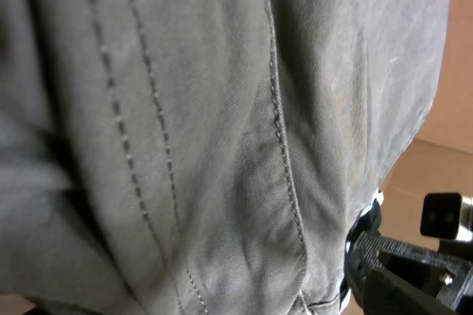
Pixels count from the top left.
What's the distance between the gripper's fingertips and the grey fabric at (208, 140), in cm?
4.4 cm in a straight line.
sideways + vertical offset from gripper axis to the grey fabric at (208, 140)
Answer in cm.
You'd move 0.9 cm to the left and 4.3 cm up.
